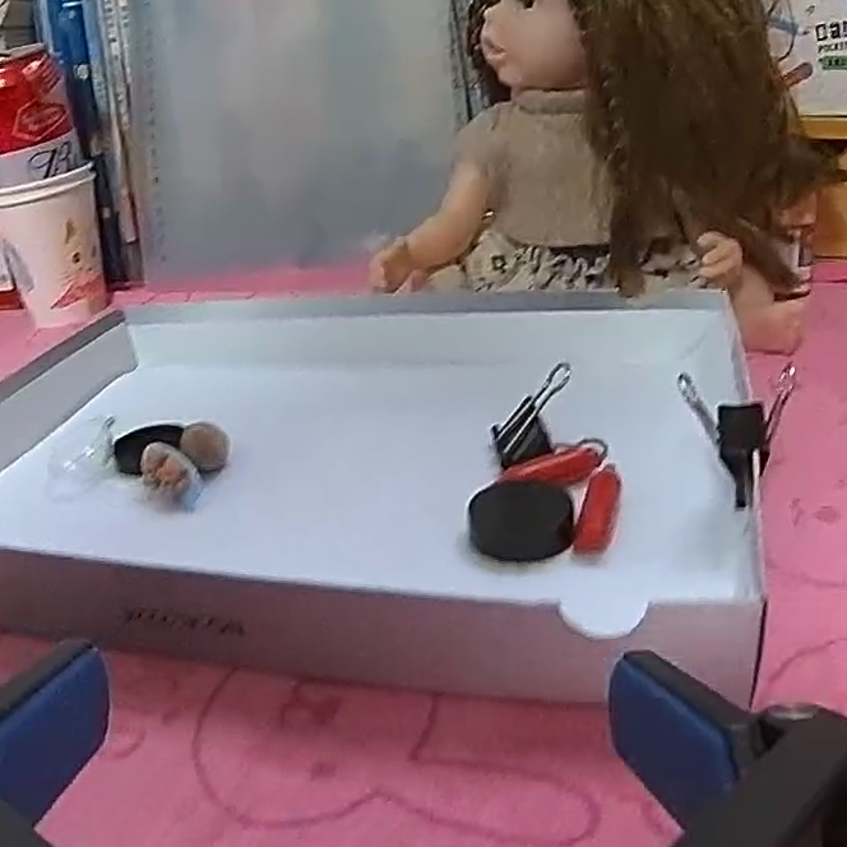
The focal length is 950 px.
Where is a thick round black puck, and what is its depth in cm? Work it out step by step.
Location: (523, 522)
Endpoints: (468, 522), (573, 522)
Size in the image = 573 - 468 = 105 px
Real size ≈ 3.2 cm
Depth = focal length · real size / size in the image = 950 · 3.2 / 105 = 29.0 cm
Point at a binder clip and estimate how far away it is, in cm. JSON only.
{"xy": [523, 436], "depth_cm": 33.5}
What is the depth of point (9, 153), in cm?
55.5
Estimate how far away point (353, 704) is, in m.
0.24
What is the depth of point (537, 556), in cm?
28.3
